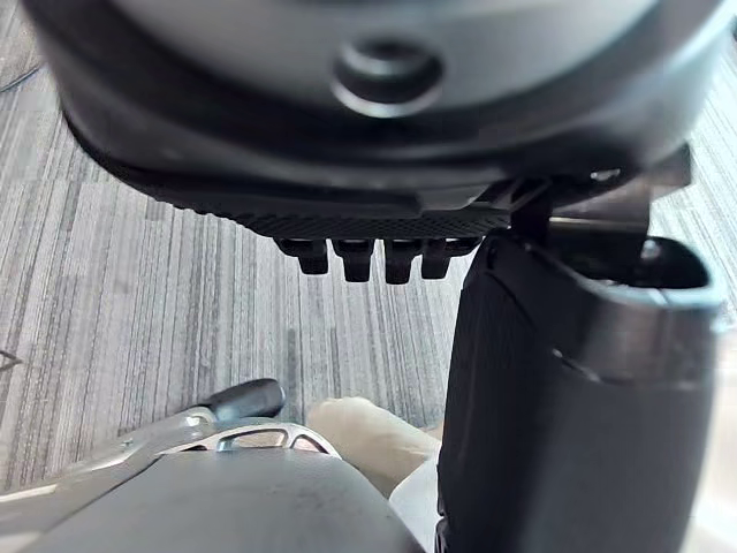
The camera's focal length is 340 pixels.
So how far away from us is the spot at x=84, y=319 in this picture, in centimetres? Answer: About 51.1 centimetres
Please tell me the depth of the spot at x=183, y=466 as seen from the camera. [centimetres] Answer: About 16.2 centimetres
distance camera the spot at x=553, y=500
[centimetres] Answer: About 5.0 centimetres
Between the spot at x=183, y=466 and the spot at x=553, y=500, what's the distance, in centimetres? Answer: About 17.1 centimetres
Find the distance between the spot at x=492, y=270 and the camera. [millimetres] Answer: About 62 millimetres
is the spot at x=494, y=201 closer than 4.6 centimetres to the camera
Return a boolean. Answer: False
